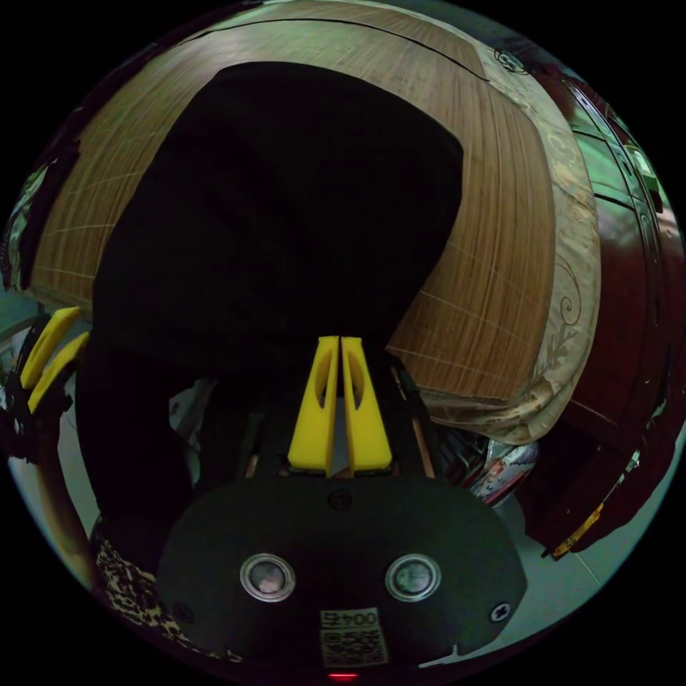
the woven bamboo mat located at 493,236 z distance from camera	7.5 in.
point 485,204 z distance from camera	7.0 in.
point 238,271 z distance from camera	4.8 in.
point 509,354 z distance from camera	9.2 in.
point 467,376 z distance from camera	9.0 in.
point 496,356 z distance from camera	9.0 in.
